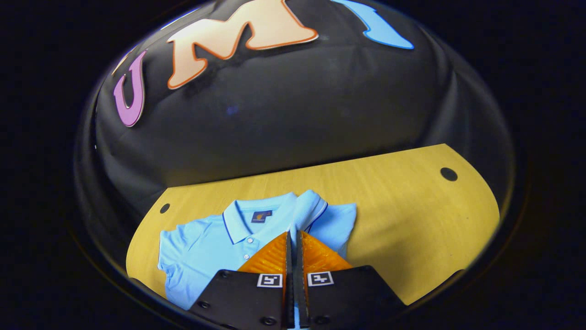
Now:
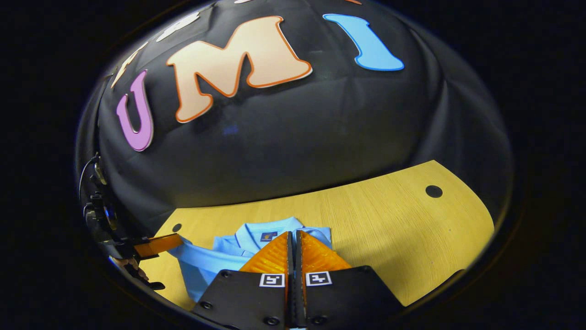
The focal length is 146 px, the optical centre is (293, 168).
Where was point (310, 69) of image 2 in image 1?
[316, 35]
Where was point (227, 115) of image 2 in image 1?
[222, 78]
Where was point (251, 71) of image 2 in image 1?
[251, 36]
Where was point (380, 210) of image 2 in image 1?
[392, 189]
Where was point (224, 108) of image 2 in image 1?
[218, 71]
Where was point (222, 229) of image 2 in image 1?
[210, 208]
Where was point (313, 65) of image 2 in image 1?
[319, 32]
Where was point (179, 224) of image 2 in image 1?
[167, 204]
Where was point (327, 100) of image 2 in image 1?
[334, 64]
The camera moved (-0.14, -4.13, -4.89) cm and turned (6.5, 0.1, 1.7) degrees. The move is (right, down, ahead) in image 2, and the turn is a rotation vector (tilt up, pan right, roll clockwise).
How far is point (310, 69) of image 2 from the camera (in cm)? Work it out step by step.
Same point in image 1: (316, 35)
Lens distortion: too large to triangulate
Depth by eye ≈ 24.5 cm
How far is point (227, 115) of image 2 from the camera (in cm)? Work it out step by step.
Same point in image 1: (222, 78)
Lens distortion: too large to triangulate
Depth by eye ≈ 28.7 cm
